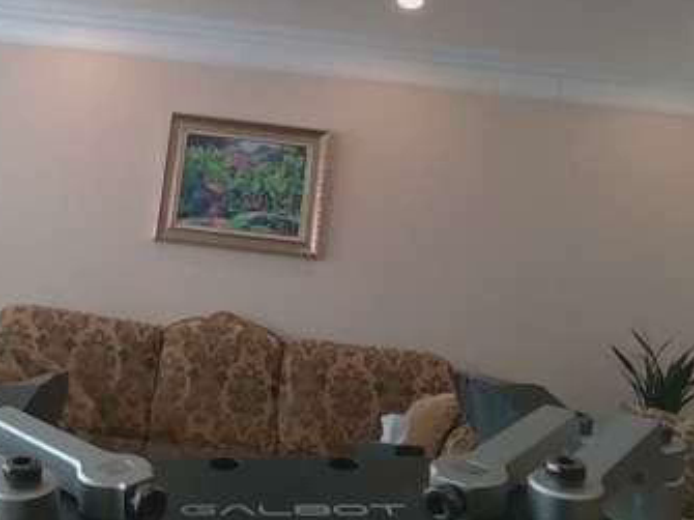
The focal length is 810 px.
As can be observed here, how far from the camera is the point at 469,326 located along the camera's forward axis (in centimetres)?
389.5

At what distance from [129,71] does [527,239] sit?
208.9cm

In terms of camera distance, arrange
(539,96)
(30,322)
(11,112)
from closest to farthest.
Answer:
(30,322) → (11,112) → (539,96)

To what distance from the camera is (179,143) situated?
149.81 inches

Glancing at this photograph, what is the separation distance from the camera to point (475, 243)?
13.027ft

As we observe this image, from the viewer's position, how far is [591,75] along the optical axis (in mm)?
4235

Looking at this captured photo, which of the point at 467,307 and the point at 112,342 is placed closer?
the point at 112,342

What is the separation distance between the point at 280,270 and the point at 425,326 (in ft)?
2.346

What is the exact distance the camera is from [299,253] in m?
3.813

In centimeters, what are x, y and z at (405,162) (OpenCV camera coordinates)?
(27.1, -47.8, 398.7)

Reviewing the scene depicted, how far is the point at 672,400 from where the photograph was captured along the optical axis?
11.491 ft

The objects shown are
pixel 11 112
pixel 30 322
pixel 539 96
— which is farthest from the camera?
pixel 539 96

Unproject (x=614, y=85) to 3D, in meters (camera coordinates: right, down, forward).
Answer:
(1.329, -0.885, 4.245)

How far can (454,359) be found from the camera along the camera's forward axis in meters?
3.669

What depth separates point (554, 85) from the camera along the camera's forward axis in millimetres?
4192

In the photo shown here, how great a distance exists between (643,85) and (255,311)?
2273 millimetres

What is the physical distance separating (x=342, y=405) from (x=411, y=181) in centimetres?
118.0

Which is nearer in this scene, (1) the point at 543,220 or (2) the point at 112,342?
(2) the point at 112,342

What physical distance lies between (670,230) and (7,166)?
3.202m

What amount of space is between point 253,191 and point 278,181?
0.130 metres

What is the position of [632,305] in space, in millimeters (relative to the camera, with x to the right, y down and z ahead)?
(1319, 204, 4043)

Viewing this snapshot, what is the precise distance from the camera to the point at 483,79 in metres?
4.131

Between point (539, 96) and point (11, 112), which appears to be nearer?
point (11, 112)
